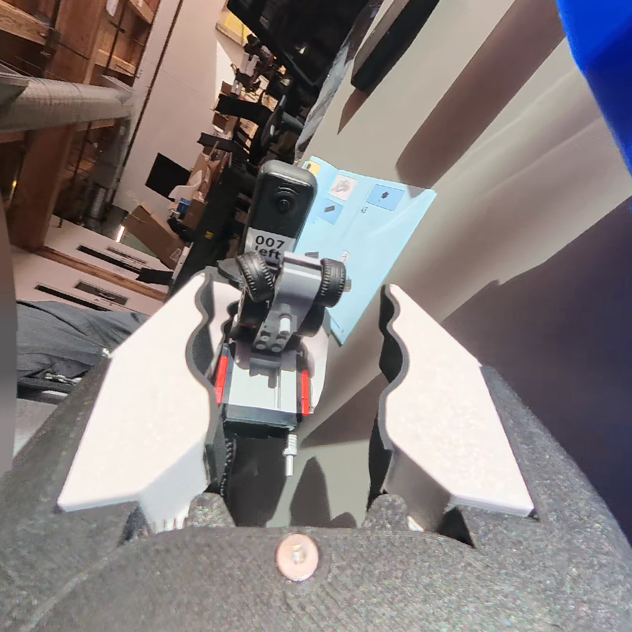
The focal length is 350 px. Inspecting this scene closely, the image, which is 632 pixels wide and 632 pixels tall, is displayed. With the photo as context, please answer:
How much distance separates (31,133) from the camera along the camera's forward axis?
4.386m

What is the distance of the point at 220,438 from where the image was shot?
79 mm

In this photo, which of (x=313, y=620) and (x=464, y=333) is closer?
(x=313, y=620)

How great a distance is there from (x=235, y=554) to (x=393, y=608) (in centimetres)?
2.2

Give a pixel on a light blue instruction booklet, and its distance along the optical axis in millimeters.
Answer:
[375,238], 289 millimeters

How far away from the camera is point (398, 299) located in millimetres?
120

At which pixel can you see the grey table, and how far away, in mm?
(471, 129), 237 mm

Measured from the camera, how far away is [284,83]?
364.9 cm

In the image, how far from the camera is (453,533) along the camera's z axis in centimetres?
6.4

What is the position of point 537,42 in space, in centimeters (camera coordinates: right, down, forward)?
(12.9, -16.1, 21.4)

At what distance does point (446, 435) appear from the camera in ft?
0.246

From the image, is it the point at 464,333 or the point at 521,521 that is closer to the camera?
the point at 521,521

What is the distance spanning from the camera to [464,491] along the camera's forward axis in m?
0.065

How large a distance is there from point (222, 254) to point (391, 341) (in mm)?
3136

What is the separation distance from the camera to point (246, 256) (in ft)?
0.470

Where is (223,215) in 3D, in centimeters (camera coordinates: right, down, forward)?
(-50.1, -53.8, 186.5)

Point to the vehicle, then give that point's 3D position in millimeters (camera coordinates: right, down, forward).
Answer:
[265,385], at (-25, 33, 172)

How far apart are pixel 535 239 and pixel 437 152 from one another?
12.4 centimetres

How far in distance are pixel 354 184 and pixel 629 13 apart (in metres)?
0.266
